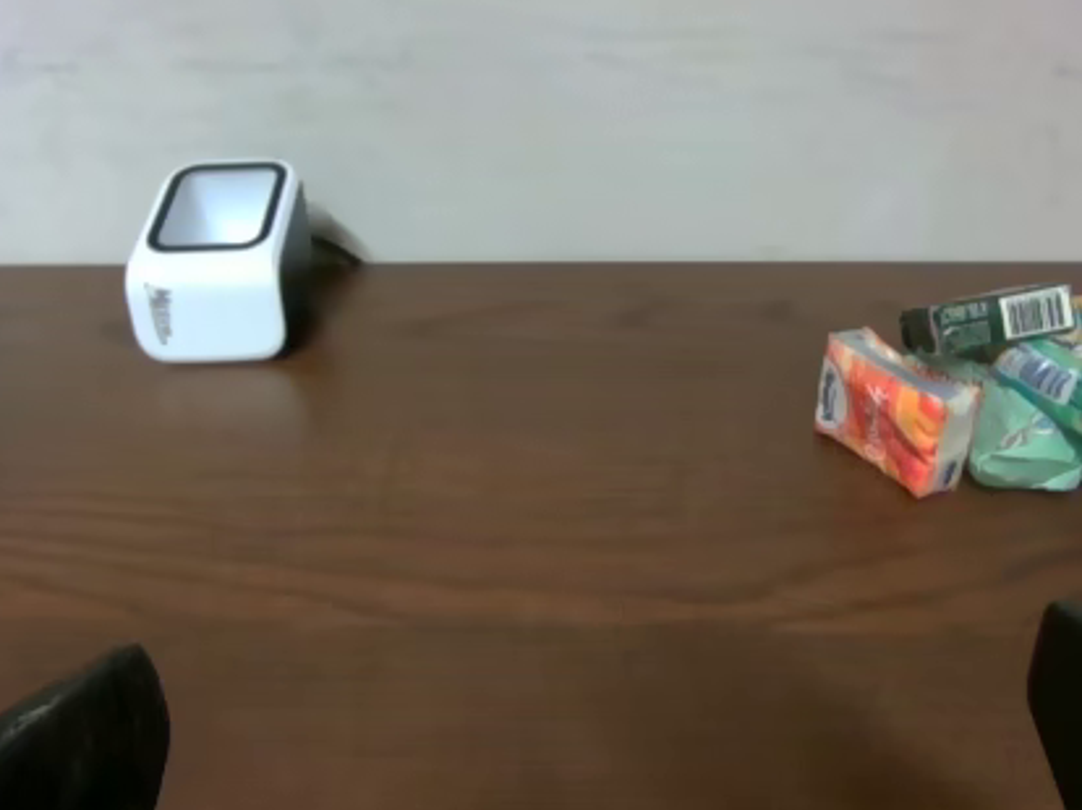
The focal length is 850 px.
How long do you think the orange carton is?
71 mm
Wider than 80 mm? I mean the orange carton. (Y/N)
N
